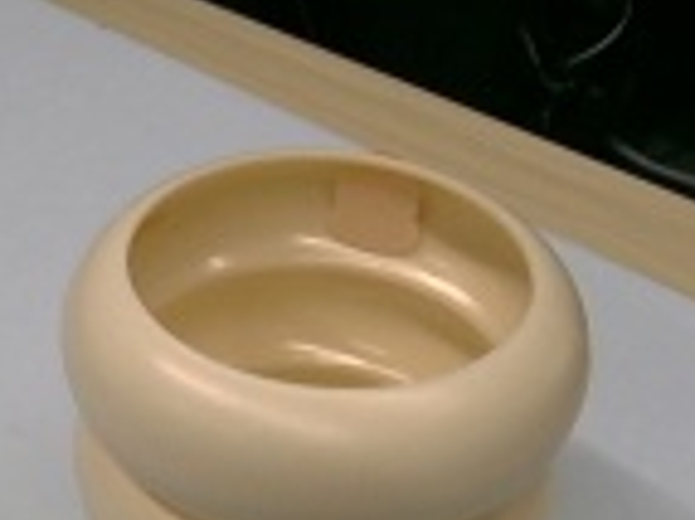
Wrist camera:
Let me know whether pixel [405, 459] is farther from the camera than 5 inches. Yep
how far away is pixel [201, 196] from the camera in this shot 9.1 inches
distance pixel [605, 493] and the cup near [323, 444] 5.7 inches
